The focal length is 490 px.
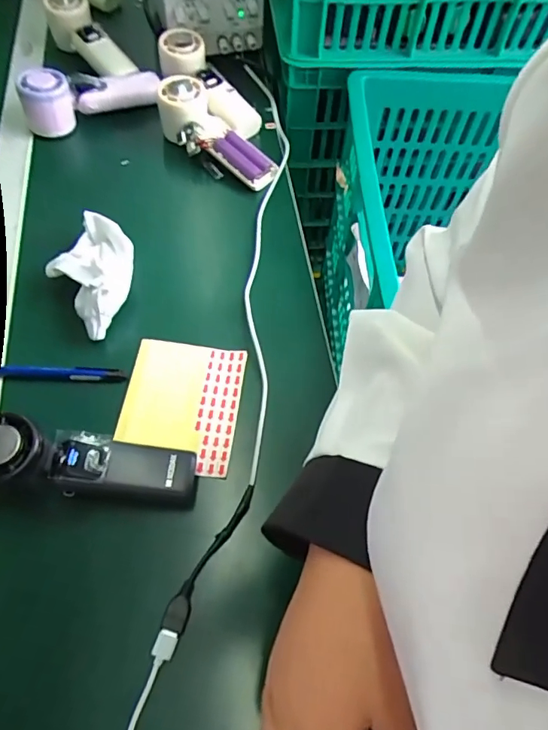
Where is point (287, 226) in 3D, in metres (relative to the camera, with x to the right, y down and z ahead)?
(0.015, -0.157, 0.556)

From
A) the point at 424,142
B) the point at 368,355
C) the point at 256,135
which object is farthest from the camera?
the point at 424,142

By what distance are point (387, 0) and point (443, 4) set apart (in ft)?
0.237

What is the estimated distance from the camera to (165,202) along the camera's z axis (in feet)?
1.966

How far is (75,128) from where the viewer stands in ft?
1.983

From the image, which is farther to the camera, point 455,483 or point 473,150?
point 473,150

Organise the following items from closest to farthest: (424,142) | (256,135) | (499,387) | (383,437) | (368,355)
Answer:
(499,387) → (383,437) → (368,355) → (256,135) → (424,142)

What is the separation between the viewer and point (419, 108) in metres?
0.633

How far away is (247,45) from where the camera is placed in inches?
26.55

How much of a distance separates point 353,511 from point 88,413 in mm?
295

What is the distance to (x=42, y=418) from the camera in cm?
43.9

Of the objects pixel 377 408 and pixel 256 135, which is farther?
pixel 256 135

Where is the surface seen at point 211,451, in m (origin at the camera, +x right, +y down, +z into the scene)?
(-0.053, 0.073, 0.421)

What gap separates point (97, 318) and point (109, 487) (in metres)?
0.155

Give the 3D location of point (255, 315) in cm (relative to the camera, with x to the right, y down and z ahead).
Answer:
(-1.9, -5.0, 50.2)

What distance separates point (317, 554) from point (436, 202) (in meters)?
0.681

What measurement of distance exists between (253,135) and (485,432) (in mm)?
560

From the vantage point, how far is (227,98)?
0.600 metres

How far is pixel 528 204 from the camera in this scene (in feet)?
0.454

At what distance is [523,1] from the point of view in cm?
56.2

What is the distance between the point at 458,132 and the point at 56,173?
523 mm

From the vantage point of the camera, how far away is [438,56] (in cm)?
60.4

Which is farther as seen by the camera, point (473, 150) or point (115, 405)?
point (473, 150)
